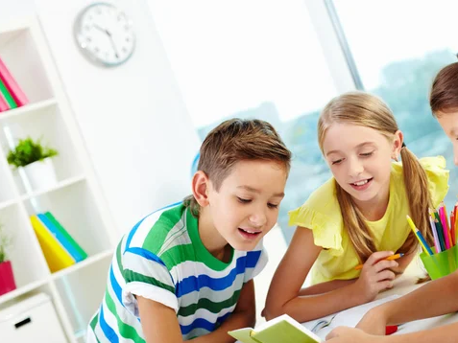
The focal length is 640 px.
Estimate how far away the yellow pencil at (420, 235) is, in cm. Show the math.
Edges: (406, 217), (432, 255)
True size parallel to the image plane ≈ 9.2 cm
Size in the image = √((432 − 406)² + (255 − 217)²) = 46 px
Distance from the camera = focal length × true size ÷ size in the image = 640 × 9.2 ÷ 46 = 128.0 cm
